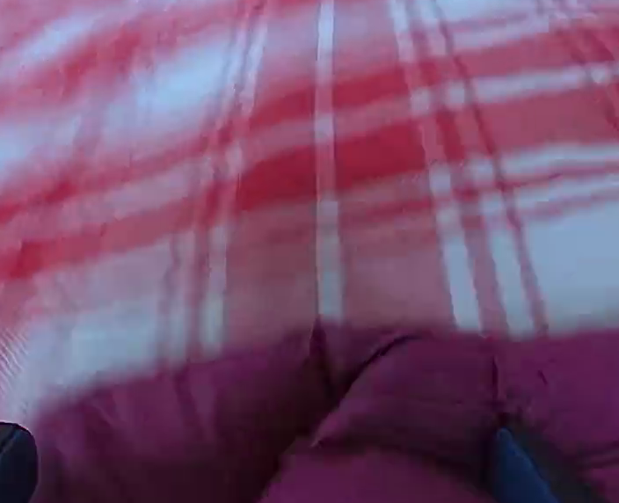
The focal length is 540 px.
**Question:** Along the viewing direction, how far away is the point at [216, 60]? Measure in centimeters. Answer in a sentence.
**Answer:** Measured from the camera, the point at [216, 60] is 26.3 cm away.

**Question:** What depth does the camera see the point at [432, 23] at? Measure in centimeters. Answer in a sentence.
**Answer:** The camera is separated from the point at [432, 23] by 22.4 cm.

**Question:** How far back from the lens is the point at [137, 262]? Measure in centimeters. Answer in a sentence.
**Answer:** The camera is separated from the point at [137, 262] by 18.3 cm.

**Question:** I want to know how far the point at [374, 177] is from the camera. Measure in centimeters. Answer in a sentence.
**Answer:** The point at [374, 177] appears at a camera distance of 17.1 cm.

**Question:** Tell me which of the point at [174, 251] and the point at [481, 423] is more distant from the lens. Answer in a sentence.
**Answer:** Of the point at [174, 251] and the point at [481, 423], the camera is farther from the point at [174, 251].

